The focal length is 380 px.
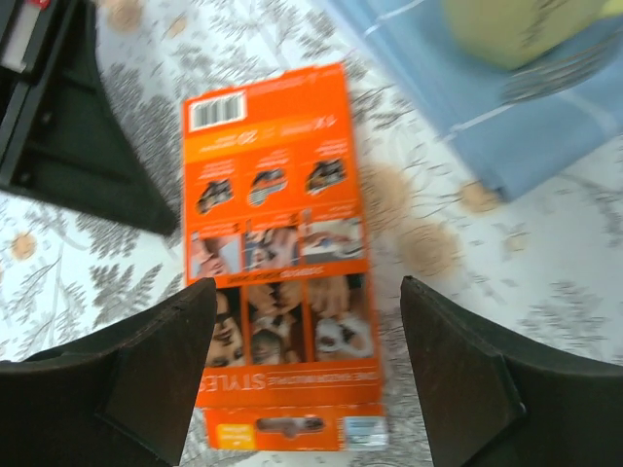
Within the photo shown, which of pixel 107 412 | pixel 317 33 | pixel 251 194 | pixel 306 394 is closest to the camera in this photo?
pixel 107 412

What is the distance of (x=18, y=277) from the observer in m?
0.269

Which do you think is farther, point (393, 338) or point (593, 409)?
point (393, 338)

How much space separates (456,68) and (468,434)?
0.189m

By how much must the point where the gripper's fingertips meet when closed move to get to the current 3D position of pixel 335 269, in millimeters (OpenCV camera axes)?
(13, -4, 37)

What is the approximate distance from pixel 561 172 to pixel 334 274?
0.413 ft

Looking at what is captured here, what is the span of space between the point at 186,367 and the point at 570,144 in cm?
19.9

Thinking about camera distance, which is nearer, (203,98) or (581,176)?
(581,176)

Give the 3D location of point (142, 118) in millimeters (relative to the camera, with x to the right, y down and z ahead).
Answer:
(-118, -83, 265)

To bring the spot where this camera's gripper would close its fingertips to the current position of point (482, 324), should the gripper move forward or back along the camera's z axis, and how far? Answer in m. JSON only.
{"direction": "back", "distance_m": 0.054}

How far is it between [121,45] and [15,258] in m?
0.174

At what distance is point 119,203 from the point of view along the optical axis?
0.657ft

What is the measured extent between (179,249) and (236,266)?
59 millimetres

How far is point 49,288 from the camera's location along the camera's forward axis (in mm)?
260

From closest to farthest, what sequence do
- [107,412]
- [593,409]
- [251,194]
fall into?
[593,409] → [107,412] → [251,194]

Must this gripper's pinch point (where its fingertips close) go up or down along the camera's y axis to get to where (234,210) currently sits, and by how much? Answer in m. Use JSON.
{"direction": "up", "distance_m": 0.034}

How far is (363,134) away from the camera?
0.222 metres

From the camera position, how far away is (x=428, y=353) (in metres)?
0.115

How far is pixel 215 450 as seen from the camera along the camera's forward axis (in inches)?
8.32

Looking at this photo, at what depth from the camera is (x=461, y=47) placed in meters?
0.201

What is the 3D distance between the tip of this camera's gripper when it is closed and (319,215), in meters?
0.053

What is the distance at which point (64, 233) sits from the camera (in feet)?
0.868

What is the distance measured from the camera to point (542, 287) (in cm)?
18.5

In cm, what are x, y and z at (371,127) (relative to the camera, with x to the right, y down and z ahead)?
(3.4, -6.4, 22.1)

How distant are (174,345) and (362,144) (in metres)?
0.158

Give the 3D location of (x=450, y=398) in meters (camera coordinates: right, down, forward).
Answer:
(0.036, 0.041, 0.098)

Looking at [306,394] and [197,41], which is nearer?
[306,394]
